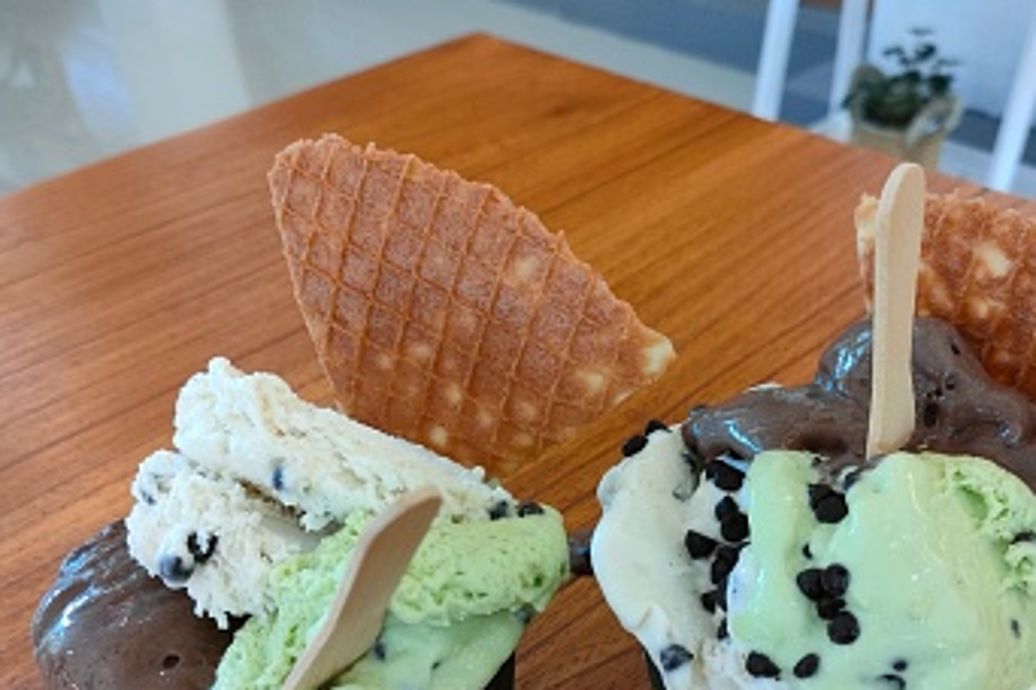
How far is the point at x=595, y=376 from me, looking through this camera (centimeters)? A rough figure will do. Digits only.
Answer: 41
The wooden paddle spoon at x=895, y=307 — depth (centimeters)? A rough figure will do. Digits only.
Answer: 34
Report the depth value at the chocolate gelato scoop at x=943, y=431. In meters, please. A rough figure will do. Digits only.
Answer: 0.36
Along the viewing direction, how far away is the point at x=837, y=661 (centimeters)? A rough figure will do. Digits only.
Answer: 33
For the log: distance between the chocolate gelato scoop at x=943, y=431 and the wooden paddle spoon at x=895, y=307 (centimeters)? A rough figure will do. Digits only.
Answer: 4
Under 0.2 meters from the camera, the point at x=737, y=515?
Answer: no
